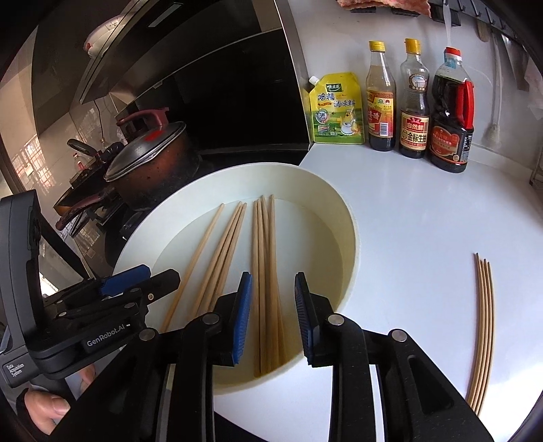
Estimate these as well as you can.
How far from the camera would you say the spot at pixel <372, 355> is in mm? A rough figure will do. Reply in plain English. -> The depth is 65 mm.
Give the depth of the spot at pixel <344, 130> relative to the camera. [mm] A rough figure will do. Reply in plain English. -> Around 419 mm.
In this image, which is closer: the spot at pixel <294, 151> or the spot at pixel <137, 114>? Reply in plain English. -> The spot at pixel <137, 114> is closer.
How far do you reckon the spot at pixel <344, 130> is from the spot at pixel <312, 197> in mm? A rough figure will do. Reply in plain English. -> They're about 275 mm apart.
closer to camera: the spot at pixel <312, 197> or the spot at pixel <348, 256>? Reply in plain English. -> The spot at pixel <348, 256> is nearer the lens.
Depth of the spot at pixel <319, 407> from the viewer in mm? A rough figure will do. Reply in plain English. -> Roughly 137 mm from the viewpoint.
